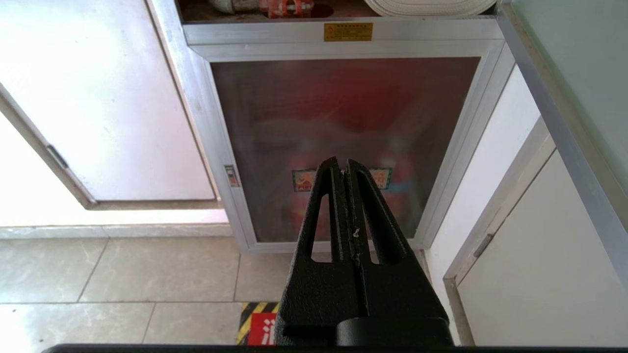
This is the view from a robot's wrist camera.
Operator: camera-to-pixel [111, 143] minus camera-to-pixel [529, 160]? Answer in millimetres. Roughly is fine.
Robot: 406
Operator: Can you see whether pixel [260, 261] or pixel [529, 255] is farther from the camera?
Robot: pixel [260, 261]
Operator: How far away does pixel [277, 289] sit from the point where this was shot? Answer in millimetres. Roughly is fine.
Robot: 1229
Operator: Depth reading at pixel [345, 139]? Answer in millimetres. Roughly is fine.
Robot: 794
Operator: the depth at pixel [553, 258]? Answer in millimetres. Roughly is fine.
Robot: 608
